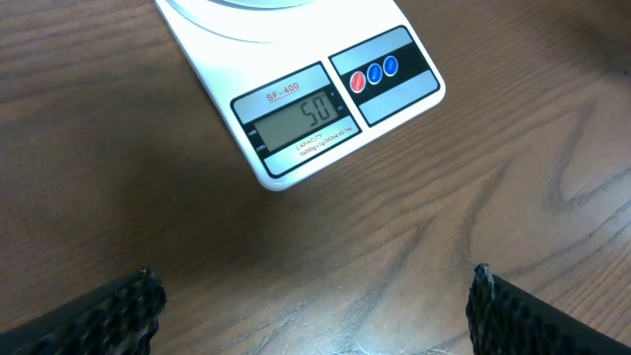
Check the distance from my fingertips to the scale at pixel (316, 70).
Options: 6.1 inches | 3.2 inches | 11.8 inches
6.1 inches
I need to point straight at the display. How much left/right, how much up/down?
left by 0.1 inches / up by 0.8 inches
